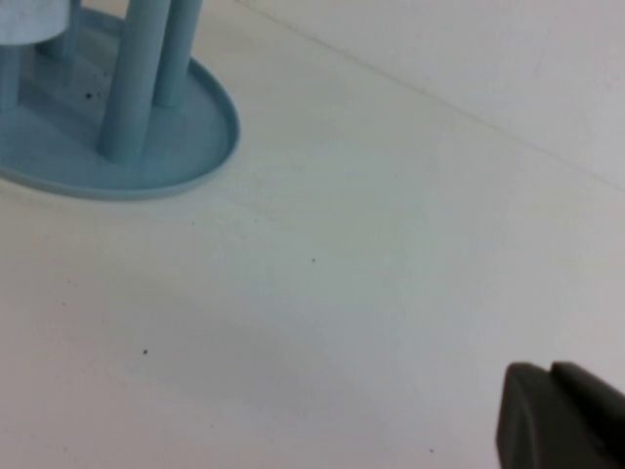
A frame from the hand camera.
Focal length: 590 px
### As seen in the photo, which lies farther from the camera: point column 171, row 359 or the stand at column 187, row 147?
stand at column 187, row 147

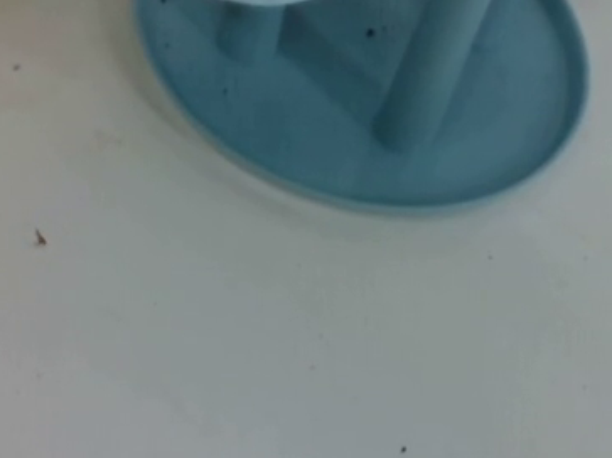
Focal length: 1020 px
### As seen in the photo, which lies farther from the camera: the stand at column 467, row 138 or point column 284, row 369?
stand at column 467, row 138

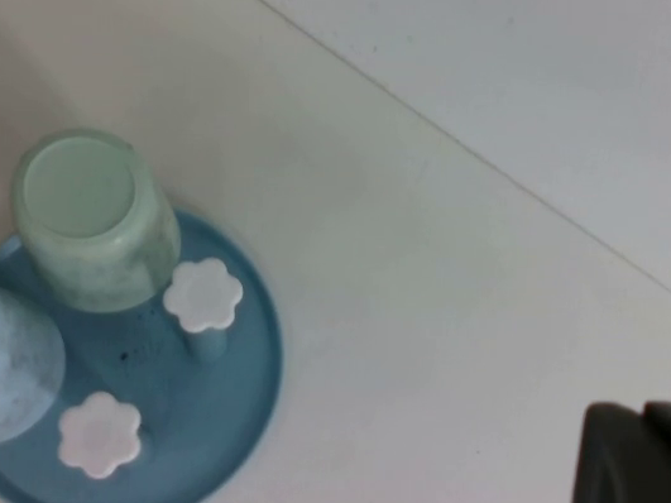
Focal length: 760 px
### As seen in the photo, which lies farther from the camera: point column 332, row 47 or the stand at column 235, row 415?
point column 332, row 47

